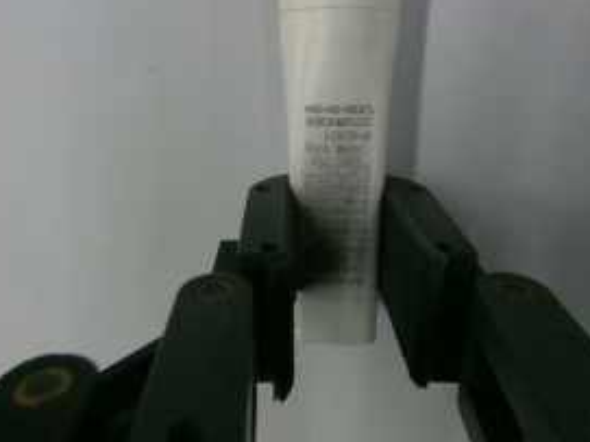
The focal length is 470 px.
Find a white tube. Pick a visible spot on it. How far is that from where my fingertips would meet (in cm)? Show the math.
Where the fingertips would meet: at (336, 214), depth ≈ 11.4 cm
White tube: at (336, 86), depth ≈ 8.4 cm
Forward = object depth − fingertip depth = 8.4 − 11.4 = -3.0 cm
Right of the fingertips ≈ -0.2 cm
Down from the fingertips ≈ -2.5 cm
Total distance = √(forward² + right² + down²) = √((-3.0)² + (-0.2)² + (-2.5)²) = 3.9 cm
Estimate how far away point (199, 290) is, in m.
0.070
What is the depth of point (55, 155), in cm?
15.9
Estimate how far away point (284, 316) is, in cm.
7.5
